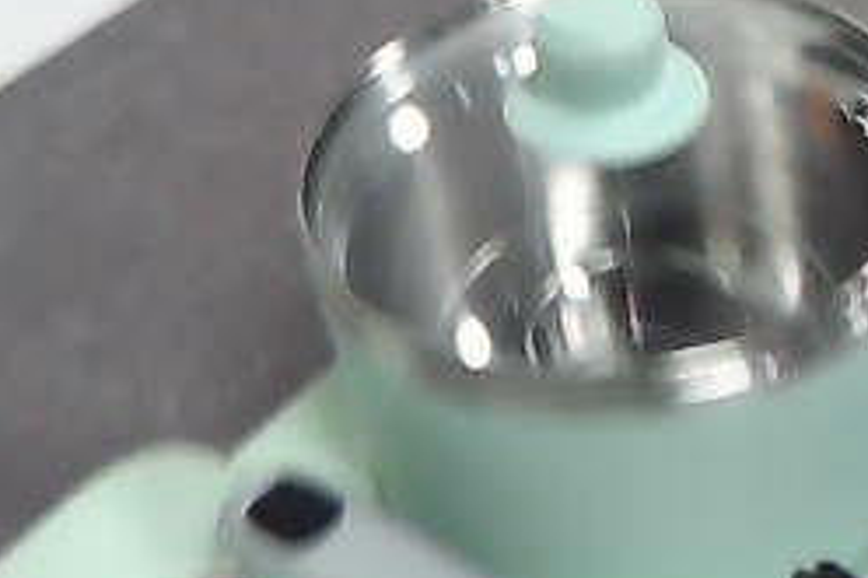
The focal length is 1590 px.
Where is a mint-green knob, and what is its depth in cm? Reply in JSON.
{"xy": [614, 96], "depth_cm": 36.2}
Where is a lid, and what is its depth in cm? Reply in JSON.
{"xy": [628, 187], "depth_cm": 37.2}
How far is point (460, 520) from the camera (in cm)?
37.7
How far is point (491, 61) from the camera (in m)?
0.422
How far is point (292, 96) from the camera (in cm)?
69.3
